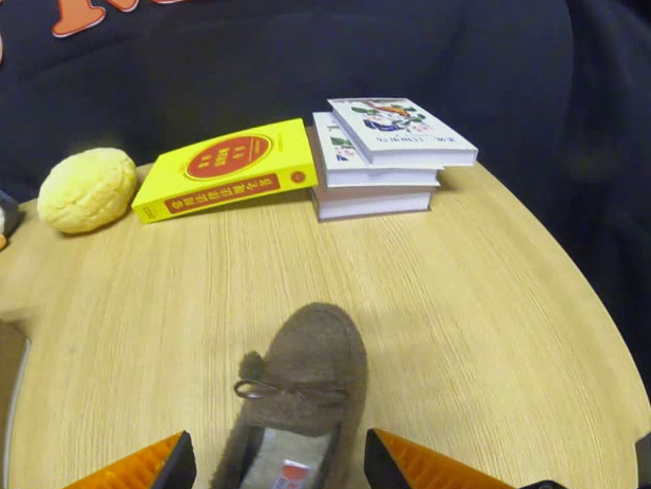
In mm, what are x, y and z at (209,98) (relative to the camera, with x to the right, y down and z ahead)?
(-204, -327, 582)

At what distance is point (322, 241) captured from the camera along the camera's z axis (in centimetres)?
40.8

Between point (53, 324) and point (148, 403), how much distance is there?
0.195 meters

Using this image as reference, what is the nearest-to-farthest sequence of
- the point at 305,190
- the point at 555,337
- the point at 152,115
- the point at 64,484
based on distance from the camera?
the point at 64,484, the point at 555,337, the point at 305,190, the point at 152,115

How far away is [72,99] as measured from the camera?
1.681ft

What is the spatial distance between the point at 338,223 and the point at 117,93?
0.528 metres

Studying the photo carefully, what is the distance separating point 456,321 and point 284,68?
55.6 cm

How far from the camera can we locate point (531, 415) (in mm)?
227

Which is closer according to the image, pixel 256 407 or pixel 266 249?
pixel 256 407

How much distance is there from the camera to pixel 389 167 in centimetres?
42.0

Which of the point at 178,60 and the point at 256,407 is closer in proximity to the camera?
the point at 256,407

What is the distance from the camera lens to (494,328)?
297 millimetres

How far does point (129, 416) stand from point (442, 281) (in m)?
0.345

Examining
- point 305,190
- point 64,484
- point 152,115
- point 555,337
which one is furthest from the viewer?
point 152,115

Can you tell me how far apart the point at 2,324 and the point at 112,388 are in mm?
175

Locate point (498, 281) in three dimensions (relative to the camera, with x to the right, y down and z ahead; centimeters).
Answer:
(18.9, 3.8, 34.3)

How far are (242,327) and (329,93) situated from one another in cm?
52.4

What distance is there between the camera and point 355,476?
0.197 meters

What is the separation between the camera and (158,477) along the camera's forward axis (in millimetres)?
81

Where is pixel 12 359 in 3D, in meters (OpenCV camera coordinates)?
(-0.360, 0.136, 0.256)

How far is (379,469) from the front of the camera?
0.353 feet

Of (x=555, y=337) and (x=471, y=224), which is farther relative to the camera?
(x=471, y=224)

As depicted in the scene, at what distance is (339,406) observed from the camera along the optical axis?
0.181m
